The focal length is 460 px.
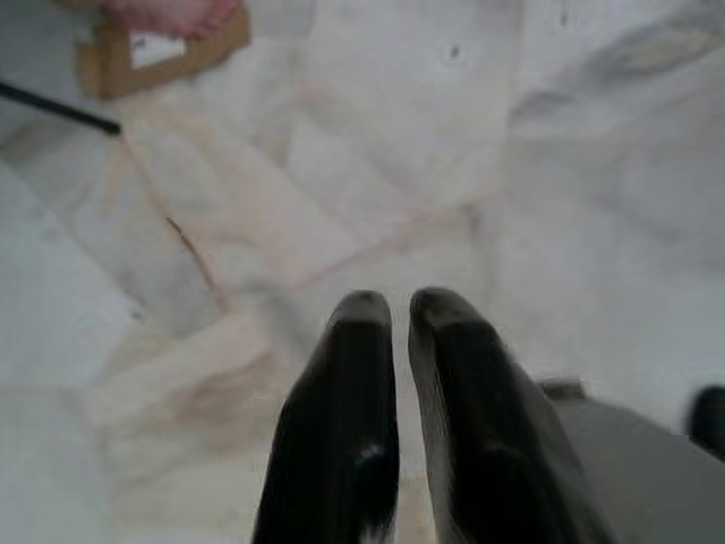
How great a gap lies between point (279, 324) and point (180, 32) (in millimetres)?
540

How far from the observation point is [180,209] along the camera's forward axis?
770mm

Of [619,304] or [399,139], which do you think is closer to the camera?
[619,304]

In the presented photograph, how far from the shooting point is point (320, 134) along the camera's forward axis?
2.373ft

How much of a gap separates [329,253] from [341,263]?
0.025m

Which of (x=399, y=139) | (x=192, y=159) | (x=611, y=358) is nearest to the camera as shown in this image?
(x=611, y=358)

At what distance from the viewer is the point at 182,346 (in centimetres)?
72.8

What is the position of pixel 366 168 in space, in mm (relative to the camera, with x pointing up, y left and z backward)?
(158, -2, -697)

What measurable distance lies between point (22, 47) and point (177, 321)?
2.044ft

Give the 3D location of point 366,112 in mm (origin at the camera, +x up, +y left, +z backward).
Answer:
(248, -2, -711)

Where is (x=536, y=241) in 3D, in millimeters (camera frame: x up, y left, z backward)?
(42, -238, -635)

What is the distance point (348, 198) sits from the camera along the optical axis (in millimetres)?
696

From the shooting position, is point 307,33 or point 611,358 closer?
point 611,358

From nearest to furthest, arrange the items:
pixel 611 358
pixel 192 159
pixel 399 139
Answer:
pixel 611 358
pixel 399 139
pixel 192 159

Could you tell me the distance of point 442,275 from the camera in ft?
2.142

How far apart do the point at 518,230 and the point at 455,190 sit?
0.105 m

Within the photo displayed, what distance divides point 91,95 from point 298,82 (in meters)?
0.396

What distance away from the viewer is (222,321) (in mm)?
718

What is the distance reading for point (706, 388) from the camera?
0.580 meters

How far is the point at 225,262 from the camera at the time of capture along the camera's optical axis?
73.1 cm

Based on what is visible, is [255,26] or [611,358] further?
[255,26]

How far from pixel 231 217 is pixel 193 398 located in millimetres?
292

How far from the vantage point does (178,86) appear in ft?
2.621
